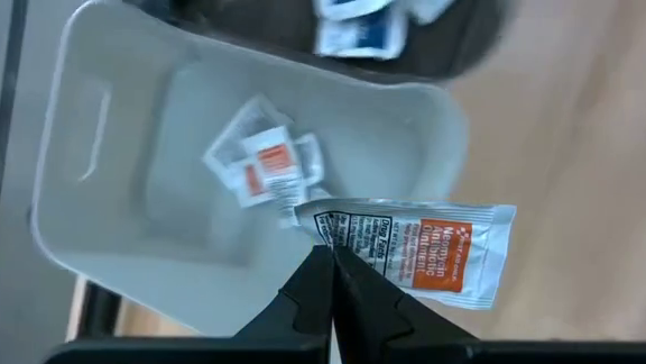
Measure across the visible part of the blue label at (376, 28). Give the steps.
True span ~ 1.6 cm
Edge pixels: (359, 28), (388, 28)
Span in pixels = 388 - 359 = 29 px
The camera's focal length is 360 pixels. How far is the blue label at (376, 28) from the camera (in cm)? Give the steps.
Depth = focal length * true span / span in pixels = 360 * 1.6 / 29 = 19.9 cm
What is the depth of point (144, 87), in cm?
22.9
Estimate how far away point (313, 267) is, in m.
0.089
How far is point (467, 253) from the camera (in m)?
0.104
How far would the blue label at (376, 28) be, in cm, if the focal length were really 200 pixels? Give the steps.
Depth = focal length * true span / span in pixels = 200 * 1.6 / 29 = 11.0 cm
